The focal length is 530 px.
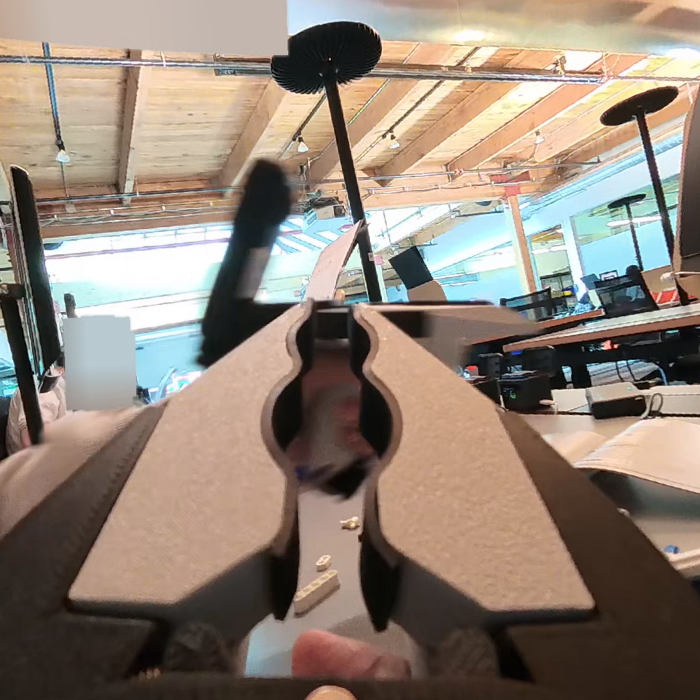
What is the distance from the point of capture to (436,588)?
0.067m

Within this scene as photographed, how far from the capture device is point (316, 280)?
168.4 cm

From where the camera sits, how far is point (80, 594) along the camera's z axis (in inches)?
2.49

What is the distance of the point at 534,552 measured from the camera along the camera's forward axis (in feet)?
0.232

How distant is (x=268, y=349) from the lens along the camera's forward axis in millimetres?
110

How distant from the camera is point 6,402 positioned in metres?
2.270

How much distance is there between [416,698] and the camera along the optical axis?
0.169ft

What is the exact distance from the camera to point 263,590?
70 mm

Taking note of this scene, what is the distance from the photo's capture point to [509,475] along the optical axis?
82 mm
